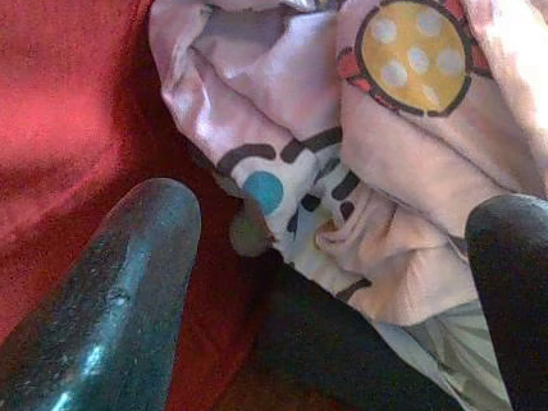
From the camera's point of view, is the surface at x=394, y=12 more than 0.1 m away? yes
depth of the surface at x=348, y=268 relative to the surface at x=517, y=319, how much more
I need it in metres. around 0.27 m
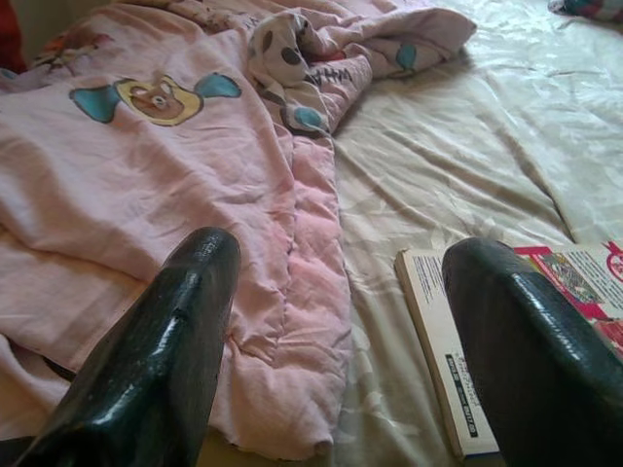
From the camera's point of view, is the surface at x=274, y=304 more than 0.3 m away? no
depth of the surface at x=267, y=92 relative to the surface at x=184, y=184, how much more
I need it in metres. around 0.13 m
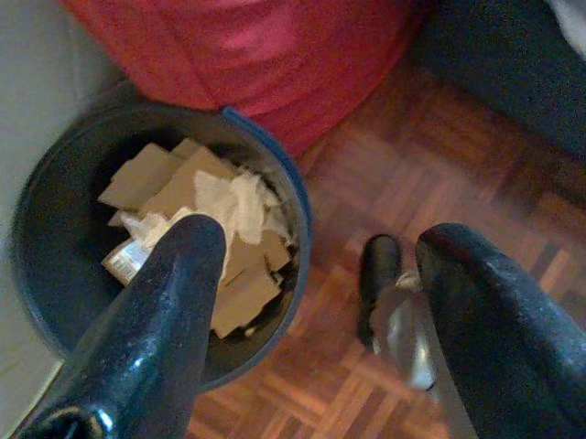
From the camera's point of view, is the surface at x=399, y=353 more than 0.1 m away? yes
depth of the surface at x=381, y=141 relative to the surface at x=177, y=141, how much more
I need it in metres. around 0.21 m
